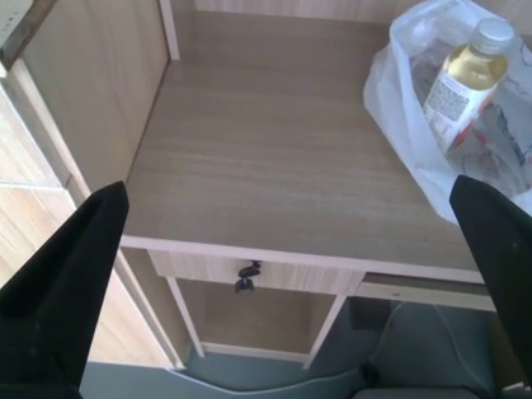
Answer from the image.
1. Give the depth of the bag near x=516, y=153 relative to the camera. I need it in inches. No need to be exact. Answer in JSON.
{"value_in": 21}
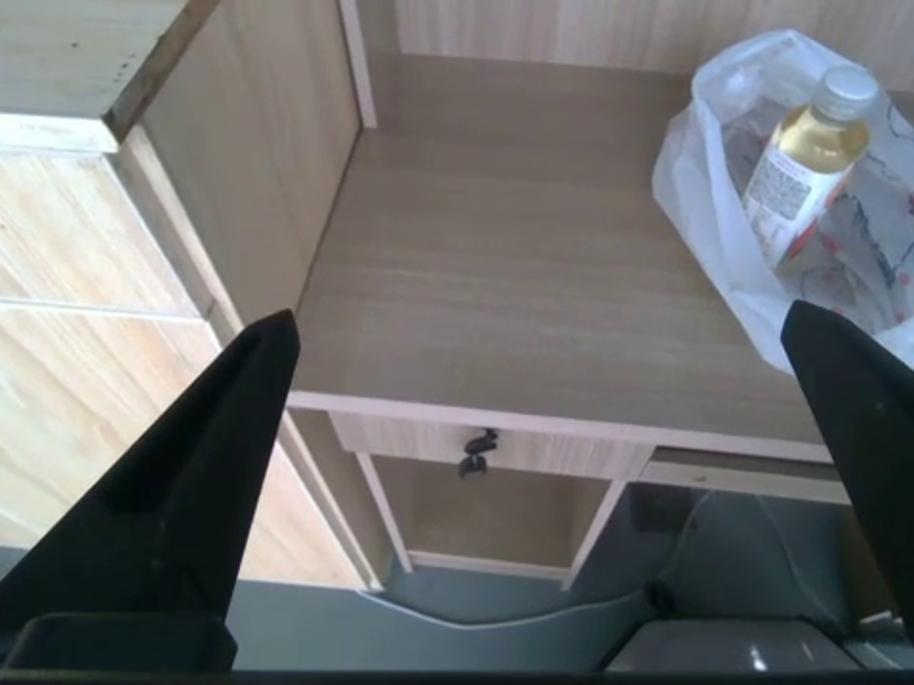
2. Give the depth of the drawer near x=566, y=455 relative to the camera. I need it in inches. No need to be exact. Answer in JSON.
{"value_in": 22}
